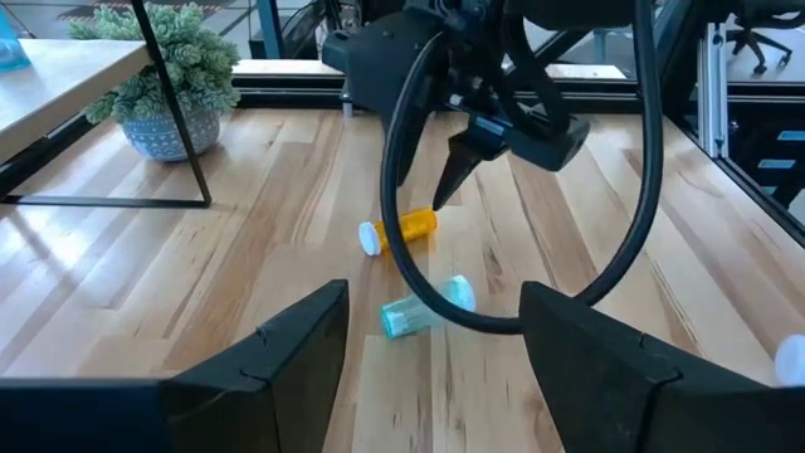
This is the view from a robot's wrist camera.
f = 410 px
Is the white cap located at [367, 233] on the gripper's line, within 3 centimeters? No.
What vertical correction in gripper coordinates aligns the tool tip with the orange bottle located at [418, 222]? 5.3 centimeters down.
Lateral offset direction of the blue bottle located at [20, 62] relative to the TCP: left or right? Left.
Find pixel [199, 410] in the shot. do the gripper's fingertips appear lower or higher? Higher.
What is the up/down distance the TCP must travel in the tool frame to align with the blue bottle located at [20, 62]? 6.7 centimeters up.
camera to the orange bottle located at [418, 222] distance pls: 33.6 centimeters.
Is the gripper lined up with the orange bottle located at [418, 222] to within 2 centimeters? No.
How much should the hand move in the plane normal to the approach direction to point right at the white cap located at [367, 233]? 4.0 centimeters left; 5.7 centimeters down.
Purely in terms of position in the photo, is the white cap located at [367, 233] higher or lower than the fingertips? Higher.
